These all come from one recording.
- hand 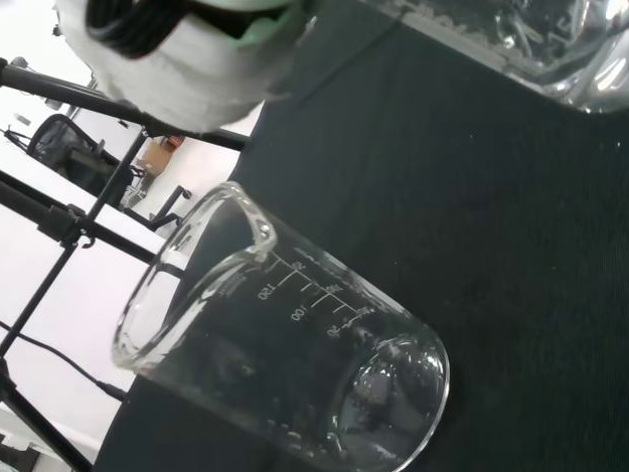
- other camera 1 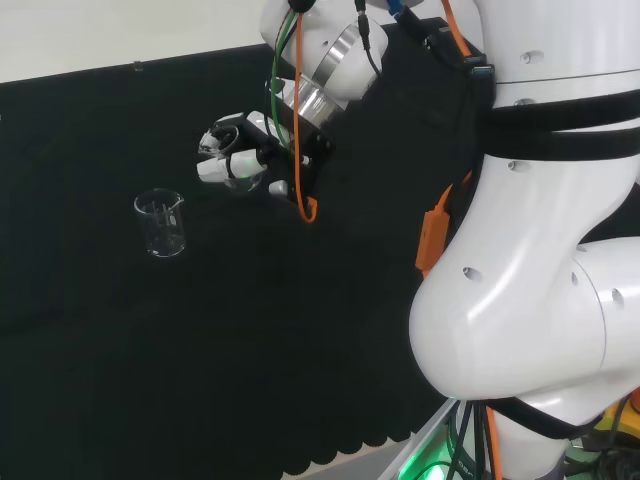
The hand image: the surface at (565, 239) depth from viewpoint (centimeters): 21
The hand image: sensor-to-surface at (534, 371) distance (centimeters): 19
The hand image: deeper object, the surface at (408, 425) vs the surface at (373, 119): surface at (373, 119)
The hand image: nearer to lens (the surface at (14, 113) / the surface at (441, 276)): surface at (441, 276)
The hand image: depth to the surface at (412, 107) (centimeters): 37
